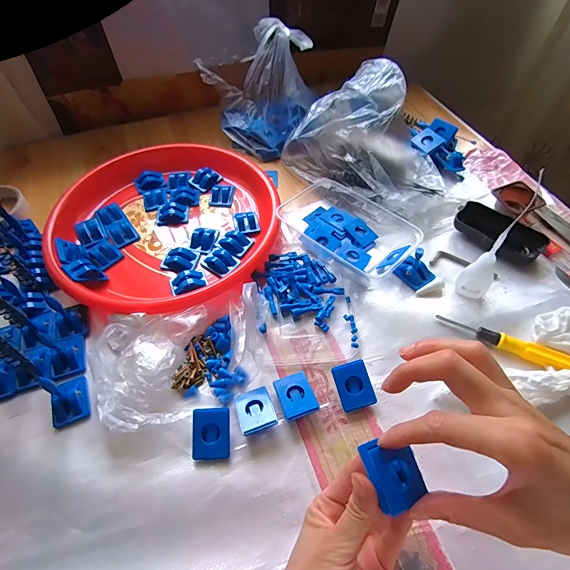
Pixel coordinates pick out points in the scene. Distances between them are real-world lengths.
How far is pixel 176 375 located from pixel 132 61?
1.902ft

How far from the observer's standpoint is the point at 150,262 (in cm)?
46.6

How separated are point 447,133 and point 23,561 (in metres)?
0.723

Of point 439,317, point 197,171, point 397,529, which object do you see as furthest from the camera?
point 197,171

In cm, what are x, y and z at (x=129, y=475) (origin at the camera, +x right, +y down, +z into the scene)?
(-14.2, 17.3, 32.4)

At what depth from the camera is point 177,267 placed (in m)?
0.452

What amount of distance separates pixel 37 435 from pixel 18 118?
55.4cm

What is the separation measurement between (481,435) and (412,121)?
0.562 metres

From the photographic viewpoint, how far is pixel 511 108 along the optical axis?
110.8 centimetres

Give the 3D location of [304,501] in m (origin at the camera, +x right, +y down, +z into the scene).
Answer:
(0.017, 0.188, 0.308)

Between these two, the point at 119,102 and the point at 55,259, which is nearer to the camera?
the point at 55,259

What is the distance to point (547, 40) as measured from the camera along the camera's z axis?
88.9 cm

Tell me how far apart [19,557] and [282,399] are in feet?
0.812

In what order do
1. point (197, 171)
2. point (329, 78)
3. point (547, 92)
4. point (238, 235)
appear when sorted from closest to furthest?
point (238, 235)
point (197, 171)
point (329, 78)
point (547, 92)

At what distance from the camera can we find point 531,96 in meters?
1.046

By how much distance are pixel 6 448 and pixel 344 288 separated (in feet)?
1.249

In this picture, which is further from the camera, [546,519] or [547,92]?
[547,92]

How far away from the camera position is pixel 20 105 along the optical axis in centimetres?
59.6

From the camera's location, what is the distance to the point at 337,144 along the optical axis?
0.501m

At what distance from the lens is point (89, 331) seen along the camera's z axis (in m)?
0.410

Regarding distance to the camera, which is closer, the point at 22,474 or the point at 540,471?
the point at 540,471

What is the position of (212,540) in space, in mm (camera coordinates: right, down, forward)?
(-59, 210, 293)

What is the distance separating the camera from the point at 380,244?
0.488m
